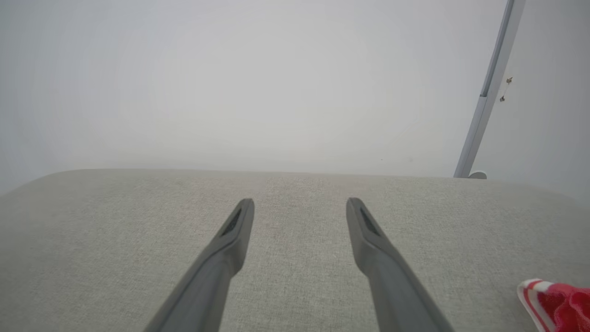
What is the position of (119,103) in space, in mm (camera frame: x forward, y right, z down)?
(567, -442, -153)

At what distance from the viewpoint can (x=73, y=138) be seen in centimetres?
63.4

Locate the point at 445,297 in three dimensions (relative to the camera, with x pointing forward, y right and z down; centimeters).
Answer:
(19.4, 13.3, 11.7)

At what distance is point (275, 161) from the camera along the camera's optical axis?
58.8cm

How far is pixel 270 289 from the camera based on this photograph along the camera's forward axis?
0.686 feet

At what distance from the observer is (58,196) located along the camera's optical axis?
0.403 m

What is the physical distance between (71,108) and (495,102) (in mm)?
1011

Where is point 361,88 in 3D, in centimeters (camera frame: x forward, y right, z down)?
(47.2, 14.0, -15.7)

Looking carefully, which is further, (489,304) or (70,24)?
(70,24)

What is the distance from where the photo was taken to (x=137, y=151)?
2.077ft

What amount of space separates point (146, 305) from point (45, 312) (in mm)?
107

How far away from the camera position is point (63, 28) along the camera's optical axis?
476mm

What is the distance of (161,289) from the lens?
217mm

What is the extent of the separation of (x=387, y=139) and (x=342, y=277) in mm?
382

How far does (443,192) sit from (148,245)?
0.405 metres

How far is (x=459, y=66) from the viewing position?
1.391 ft

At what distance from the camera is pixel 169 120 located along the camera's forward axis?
572 millimetres

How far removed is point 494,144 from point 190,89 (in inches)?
27.23

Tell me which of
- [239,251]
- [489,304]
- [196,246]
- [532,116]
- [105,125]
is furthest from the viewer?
[105,125]

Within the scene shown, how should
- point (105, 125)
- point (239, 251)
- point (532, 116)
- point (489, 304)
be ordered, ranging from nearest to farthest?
point (239, 251)
point (489, 304)
point (532, 116)
point (105, 125)

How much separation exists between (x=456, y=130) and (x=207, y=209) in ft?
1.704

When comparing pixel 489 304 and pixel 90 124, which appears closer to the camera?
pixel 489 304
